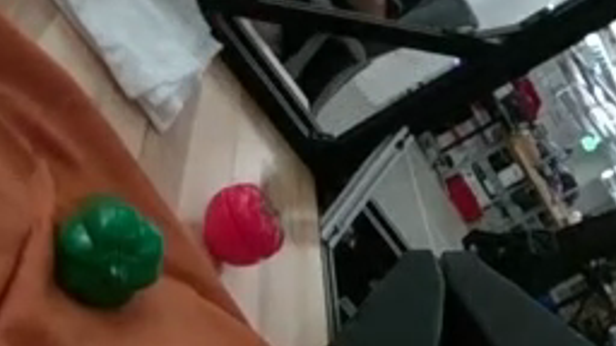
What's nearer the camera in this picture, the spot at pixel x=73, y=260 or the spot at pixel x=104, y=30? Reply in plain English.
=> Of the two, the spot at pixel x=73, y=260 and the spot at pixel x=104, y=30, the one nearest the camera is the spot at pixel x=73, y=260.
What's nearer the camera in this picture, the spot at pixel x=227, y=342 or the spot at pixel x=140, y=339? Reply in plain English.
=> Of the two, the spot at pixel x=227, y=342 and the spot at pixel x=140, y=339, the one nearest the camera is the spot at pixel x=140, y=339.
What's nearer the camera in this picture, the spot at pixel x=20, y=118 or the spot at pixel x=554, y=46? Reply in plain English.
=> Of the two, the spot at pixel x=20, y=118 and the spot at pixel x=554, y=46, the one nearest the camera is the spot at pixel x=20, y=118.
Distance between the spot at pixel x=104, y=30 and the spot at pixel x=227, y=342 please
Reply in plain English.
=> The 3D distance between the spot at pixel x=104, y=30 and the spot at pixel x=227, y=342 comes to 25.2 cm.
Depth of the spot at pixel x=34, y=311 from the viewer? Reply in plain English.
=> From where the picture was taken, the spot at pixel x=34, y=311 is about 31.2 cm away.
Estimate how far the spot at pixel x=34, y=311 lies from the spot at pixel x=20, y=118 in the physical scene. Reply in plain English.
=> The 3D distance between the spot at pixel x=20, y=118 and the spot at pixel x=34, y=311 comes to 11.7 cm.
